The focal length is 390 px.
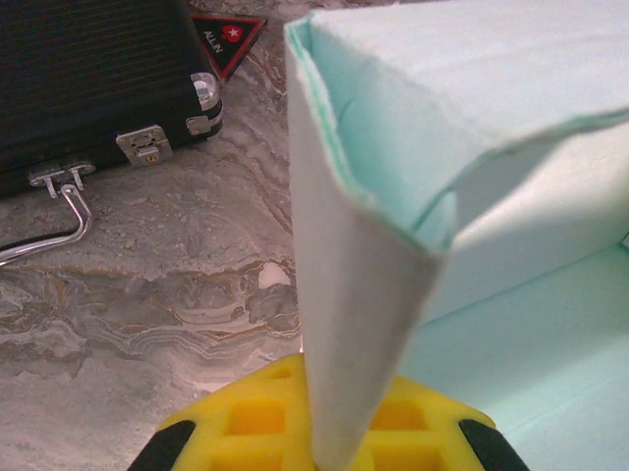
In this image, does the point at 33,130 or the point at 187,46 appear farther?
the point at 187,46

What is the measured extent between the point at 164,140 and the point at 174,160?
0.114 ft

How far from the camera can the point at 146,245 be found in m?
0.256

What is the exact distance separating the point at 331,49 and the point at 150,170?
0.231 m

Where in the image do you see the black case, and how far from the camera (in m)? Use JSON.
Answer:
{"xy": [89, 69], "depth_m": 0.208}

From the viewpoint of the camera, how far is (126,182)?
26.3cm

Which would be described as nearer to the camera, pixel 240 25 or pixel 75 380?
pixel 75 380

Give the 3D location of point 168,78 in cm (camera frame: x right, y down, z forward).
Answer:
(-8.5, -8.9, 21.5)

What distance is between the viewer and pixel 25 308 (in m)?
0.235

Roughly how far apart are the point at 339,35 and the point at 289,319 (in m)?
0.215

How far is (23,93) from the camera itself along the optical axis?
200 millimetres

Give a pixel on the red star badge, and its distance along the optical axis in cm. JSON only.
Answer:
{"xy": [229, 36], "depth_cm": 29.3}

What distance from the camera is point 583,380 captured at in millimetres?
216

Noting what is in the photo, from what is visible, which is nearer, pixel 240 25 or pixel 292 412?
pixel 292 412

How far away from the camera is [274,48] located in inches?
12.06

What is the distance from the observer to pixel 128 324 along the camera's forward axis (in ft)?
0.800

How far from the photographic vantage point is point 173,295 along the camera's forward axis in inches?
9.94

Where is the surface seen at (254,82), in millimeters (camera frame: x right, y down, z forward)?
(-50, -118, 296)

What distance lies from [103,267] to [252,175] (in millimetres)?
116
